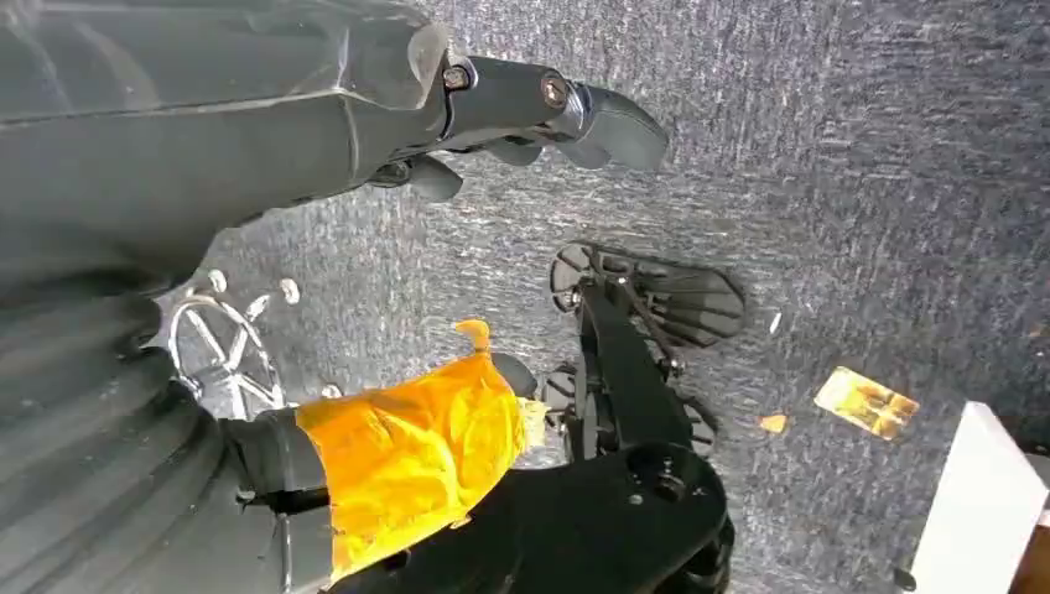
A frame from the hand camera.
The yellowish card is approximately 5.4 cm in width.
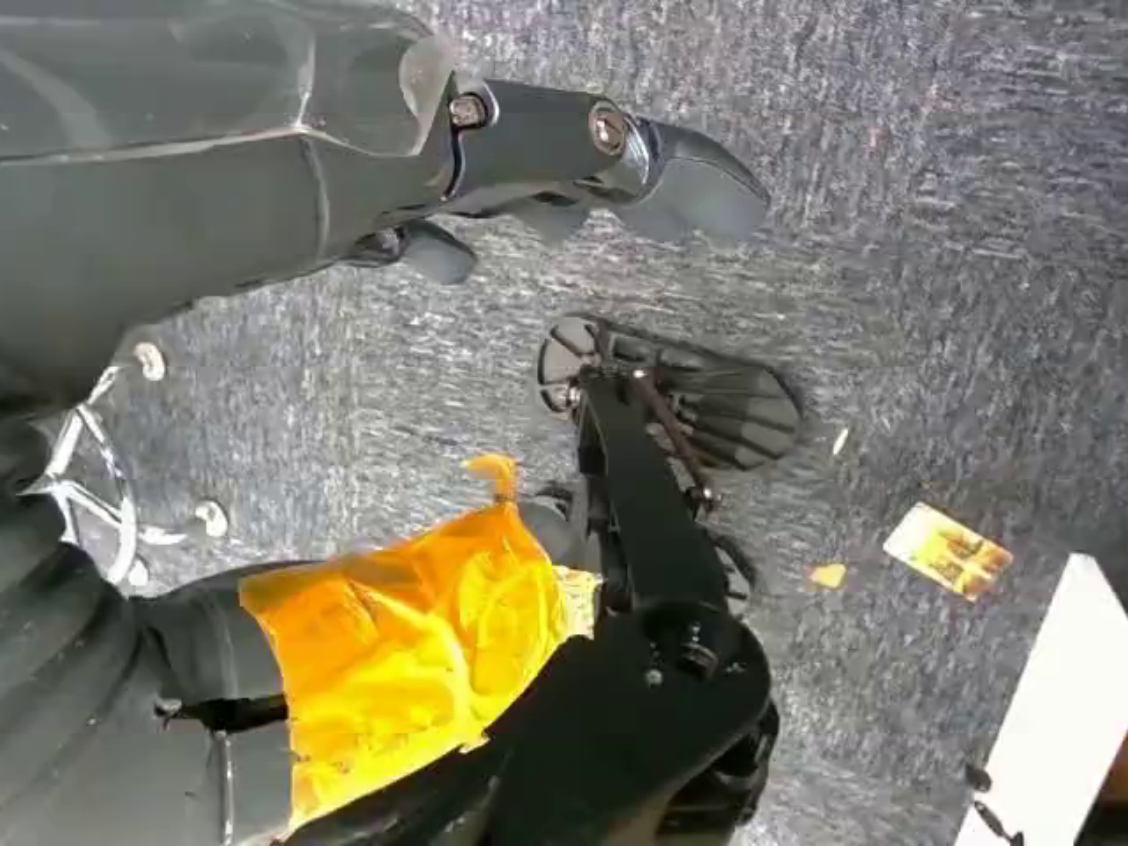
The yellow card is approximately 5.5 cm in width.
